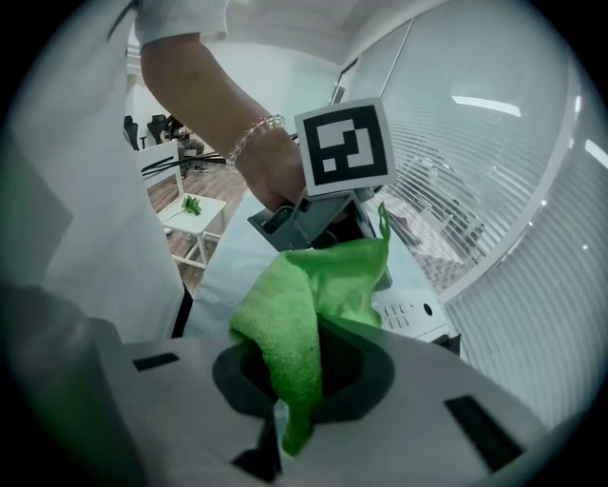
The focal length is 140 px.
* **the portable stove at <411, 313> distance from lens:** 158 mm.
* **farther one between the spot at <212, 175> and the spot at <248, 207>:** The spot at <212, 175>.
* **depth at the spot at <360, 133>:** 79 mm.
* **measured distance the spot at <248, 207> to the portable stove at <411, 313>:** 411 mm.
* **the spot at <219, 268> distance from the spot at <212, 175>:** 2877 mm.
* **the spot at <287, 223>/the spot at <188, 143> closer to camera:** The spot at <287, 223>.
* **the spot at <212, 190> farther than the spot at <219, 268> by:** 1643 mm.
